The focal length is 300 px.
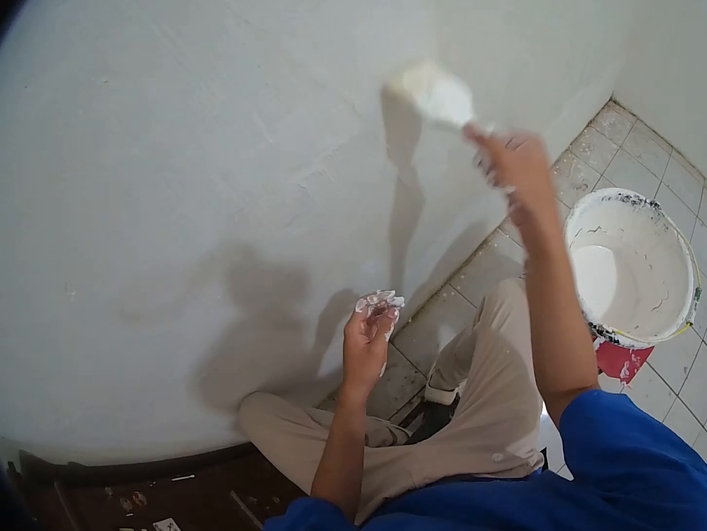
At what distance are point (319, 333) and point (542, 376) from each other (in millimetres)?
441

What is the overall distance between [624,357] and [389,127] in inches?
25.69

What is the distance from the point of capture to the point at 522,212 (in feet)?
0.775

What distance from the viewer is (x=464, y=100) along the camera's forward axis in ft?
0.865

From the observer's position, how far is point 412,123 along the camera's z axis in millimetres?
357

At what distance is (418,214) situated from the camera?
56.0 cm

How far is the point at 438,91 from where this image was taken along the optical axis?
0.260 meters

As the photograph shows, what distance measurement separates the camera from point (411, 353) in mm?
1031

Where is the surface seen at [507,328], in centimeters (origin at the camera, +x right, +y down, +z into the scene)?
(25.3, 11.0, 44.6)

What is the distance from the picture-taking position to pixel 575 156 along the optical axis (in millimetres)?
1104

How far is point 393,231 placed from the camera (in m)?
0.544

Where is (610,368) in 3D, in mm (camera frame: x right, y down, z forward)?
(521, 230, 424)

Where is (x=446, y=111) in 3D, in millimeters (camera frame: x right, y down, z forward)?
(89, -156, 262)

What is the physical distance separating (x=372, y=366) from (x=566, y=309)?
235 mm

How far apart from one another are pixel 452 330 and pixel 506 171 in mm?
890

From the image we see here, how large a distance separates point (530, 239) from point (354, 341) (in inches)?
9.37

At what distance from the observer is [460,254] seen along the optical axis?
3.185 feet

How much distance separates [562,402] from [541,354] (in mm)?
73
